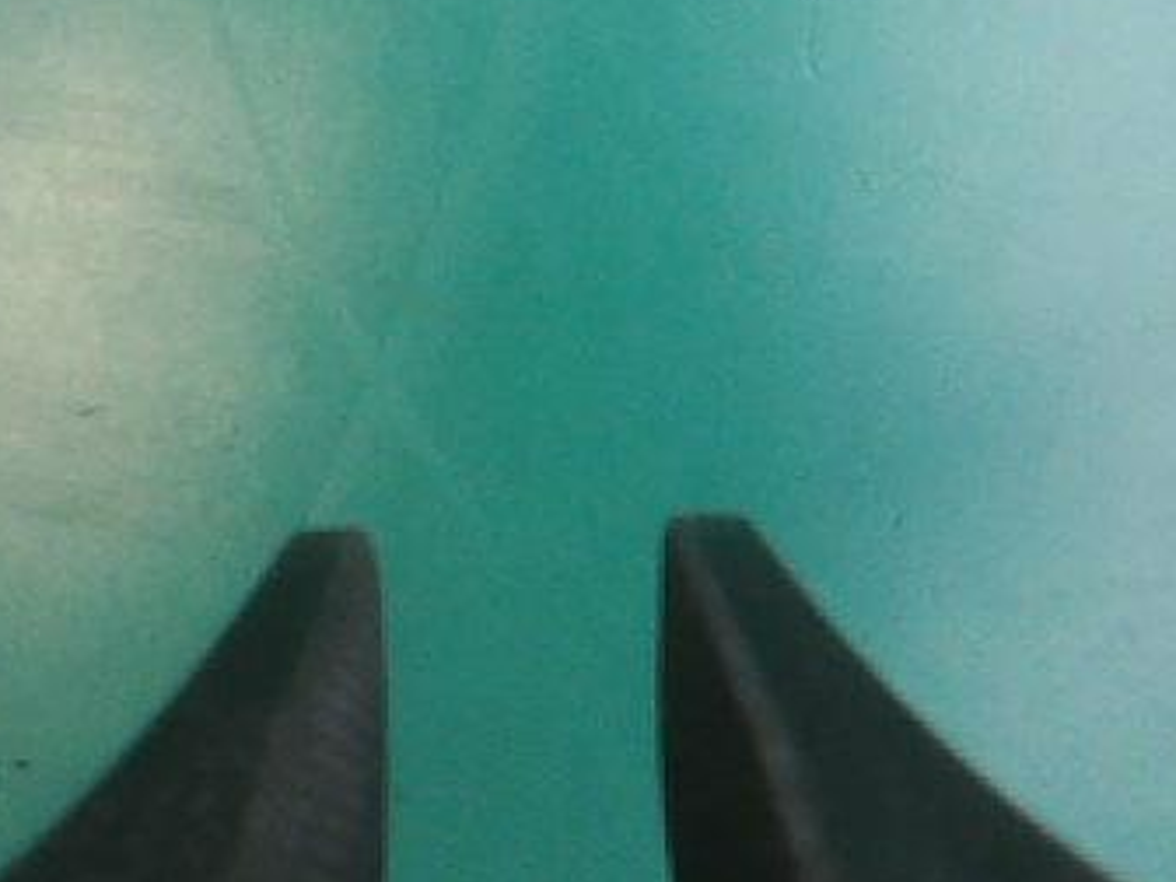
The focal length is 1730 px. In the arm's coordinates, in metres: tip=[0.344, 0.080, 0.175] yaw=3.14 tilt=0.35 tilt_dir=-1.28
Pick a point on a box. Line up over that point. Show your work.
Box: at (516, 551)
Spot straight below the gripper: (597, 422)
Gap right in the picture ≈ -0.011 m
Gap up in the picture ≈ -0.016 m
Picture right, in the arm's axes = (cos(yaw), sin(yaw)) = (cos(3.14), sin(3.14)) = (-1.000, 0.002)
Picture up, in the arm's axes = (-sin(yaw), cos(yaw)) = (-0.002, -1.000)
Move = gap right × picture right + gap up × picture up = -0.011 × (-1.000, 0.002) + (-0.016) × (-0.002, -1.000) = (0.011, 0.016) m
Goal = tip + move = (0.344, 0.080) + (0.011, 0.016) = (0.355, 0.096) m
Distance to move = √(0.011² + 0.016²) = 0.019 m
Lined up already (within 0.02 m)? 0.019 < 0.02, so yes
